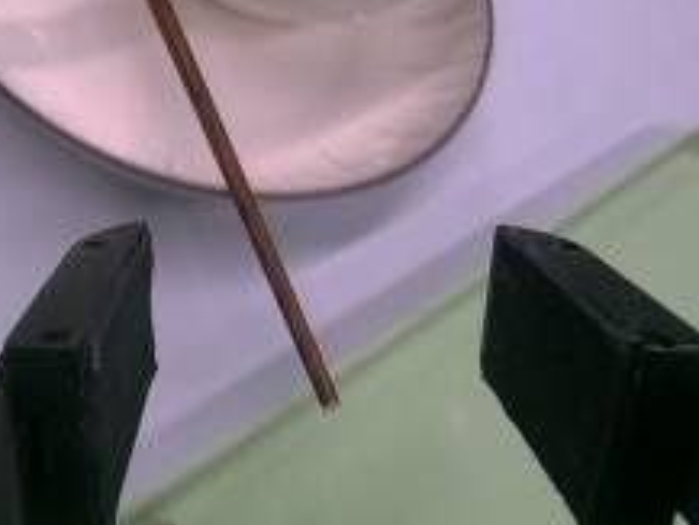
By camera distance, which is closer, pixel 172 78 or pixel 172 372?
pixel 172 372

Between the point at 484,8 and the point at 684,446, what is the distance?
19.1 cm

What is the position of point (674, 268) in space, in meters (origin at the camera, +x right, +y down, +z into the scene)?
(0.117, 0.002, 0.274)

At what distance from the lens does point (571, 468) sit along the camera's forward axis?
0.283 ft

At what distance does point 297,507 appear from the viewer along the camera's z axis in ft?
0.583

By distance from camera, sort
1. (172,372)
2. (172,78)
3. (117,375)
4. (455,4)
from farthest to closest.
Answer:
1. (455,4)
2. (172,78)
3. (172,372)
4. (117,375)

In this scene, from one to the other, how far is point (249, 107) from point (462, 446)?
0.119 m

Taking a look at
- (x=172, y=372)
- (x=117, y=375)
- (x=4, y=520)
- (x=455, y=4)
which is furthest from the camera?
(x=455, y=4)

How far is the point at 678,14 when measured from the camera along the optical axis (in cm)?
34.8

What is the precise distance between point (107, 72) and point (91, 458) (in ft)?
0.499

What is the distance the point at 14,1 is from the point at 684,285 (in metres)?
0.247

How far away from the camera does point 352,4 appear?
0.195 m

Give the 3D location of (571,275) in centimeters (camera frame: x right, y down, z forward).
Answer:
(2.7, 0.2, 9.0)

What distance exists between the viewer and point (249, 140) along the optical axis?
0.687 ft

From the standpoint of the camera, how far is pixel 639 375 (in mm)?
76

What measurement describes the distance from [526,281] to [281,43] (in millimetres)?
158

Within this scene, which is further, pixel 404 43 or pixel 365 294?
pixel 404 43

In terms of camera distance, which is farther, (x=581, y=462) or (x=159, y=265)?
(x=159, y=265)

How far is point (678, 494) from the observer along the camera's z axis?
0.081m

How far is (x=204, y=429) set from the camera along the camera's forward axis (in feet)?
0.586

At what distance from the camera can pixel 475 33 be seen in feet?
0.776

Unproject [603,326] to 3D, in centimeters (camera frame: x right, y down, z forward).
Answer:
(2.7, 0.7, 8.0)

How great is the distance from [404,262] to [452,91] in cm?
5.6
